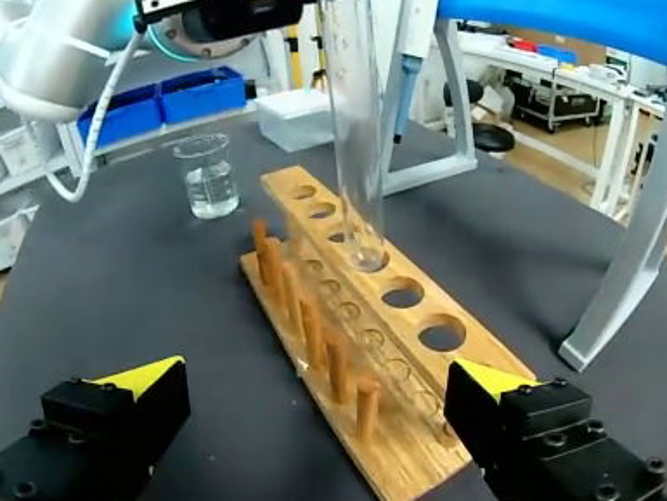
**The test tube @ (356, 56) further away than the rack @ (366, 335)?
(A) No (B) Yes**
A

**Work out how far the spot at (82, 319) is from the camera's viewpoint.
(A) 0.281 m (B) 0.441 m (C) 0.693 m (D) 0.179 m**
A

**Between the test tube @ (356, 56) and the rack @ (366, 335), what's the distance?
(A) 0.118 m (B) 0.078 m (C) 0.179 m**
C

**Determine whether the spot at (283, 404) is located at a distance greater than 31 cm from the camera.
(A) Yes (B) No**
B

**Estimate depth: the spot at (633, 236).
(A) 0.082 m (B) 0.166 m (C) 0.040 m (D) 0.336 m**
B

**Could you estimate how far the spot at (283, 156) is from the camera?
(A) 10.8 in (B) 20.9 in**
B

